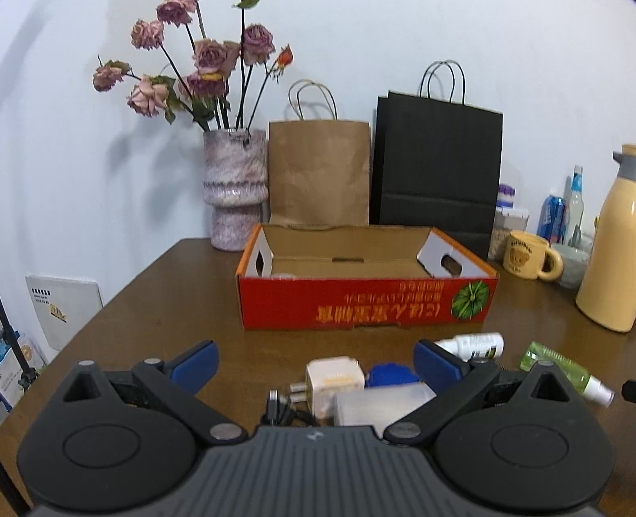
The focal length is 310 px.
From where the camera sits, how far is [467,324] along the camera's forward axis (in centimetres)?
37.3

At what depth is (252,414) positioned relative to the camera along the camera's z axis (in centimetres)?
23.3

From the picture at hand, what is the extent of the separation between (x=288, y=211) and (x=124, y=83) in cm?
55.6

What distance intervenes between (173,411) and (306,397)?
0.200 metres

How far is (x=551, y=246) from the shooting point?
0.537 m

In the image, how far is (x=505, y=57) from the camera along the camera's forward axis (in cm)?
53.6

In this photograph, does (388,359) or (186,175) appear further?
(186,175)

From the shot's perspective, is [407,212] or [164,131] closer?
[407,212]

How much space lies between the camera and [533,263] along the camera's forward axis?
0.512 m

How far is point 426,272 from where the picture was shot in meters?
0.533

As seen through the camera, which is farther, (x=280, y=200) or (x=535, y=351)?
(x=280, y=200)

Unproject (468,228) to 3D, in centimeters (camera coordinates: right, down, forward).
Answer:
(31.0, -6.3, 57.6)

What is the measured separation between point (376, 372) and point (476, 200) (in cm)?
45.5

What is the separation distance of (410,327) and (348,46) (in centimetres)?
58.5

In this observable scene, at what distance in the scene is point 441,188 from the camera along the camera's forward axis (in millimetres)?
554

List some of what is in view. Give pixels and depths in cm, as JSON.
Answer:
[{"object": "brown table", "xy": [154, 321], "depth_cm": 35.2}, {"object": "white plug", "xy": [334, 377], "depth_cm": 22.8}, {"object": "frosted plastic case", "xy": [379, 406], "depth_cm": 19.8}, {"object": "open red box", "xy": [365, 307], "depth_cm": 34.8}]

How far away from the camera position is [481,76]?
0.563 m

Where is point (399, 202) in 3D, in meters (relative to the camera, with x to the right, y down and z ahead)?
(0.154, -0.106, 0.564)
